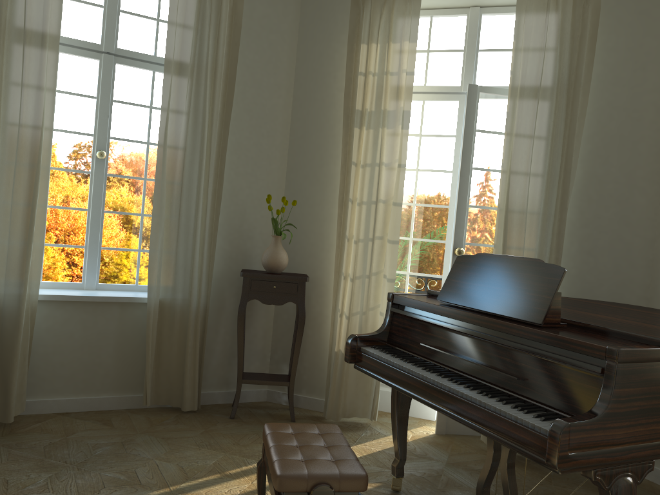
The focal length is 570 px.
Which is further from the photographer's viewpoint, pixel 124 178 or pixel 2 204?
pixel 124 178

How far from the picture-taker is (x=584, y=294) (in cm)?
409

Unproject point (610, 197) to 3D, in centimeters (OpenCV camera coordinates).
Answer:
(198, -35, 404)

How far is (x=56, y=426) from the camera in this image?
388 cm

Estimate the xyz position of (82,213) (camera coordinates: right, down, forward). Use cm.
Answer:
(-192, -26, 443)

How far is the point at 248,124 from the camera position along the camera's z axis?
465cm

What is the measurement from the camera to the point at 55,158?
14.2ft

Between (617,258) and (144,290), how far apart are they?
3.60m

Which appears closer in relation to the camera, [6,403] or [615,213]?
[6,403]

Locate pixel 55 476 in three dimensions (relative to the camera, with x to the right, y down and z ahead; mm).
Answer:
(-1513, 1261, 3145)

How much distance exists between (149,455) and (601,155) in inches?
144

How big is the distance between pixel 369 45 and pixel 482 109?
100cm

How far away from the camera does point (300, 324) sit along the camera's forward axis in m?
4.35

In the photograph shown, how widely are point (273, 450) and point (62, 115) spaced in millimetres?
3234

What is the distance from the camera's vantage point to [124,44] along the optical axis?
14.7ft

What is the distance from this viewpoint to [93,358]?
423 cm

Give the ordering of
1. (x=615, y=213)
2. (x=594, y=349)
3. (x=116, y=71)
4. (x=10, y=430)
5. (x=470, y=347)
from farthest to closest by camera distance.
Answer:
(x=116, y=71) > (x=615, y=213) > (x=10, y=430) > (x=470, y=347) > (x=594, y=349)

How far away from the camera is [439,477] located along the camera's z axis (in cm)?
360

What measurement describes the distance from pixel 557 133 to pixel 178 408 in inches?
137

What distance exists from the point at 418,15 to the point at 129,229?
9.19 feet

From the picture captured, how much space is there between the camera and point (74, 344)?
13.7ft

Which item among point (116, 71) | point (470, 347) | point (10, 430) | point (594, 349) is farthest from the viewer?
point (116, 71)

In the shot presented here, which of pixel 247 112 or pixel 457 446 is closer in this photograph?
pixel 457 446
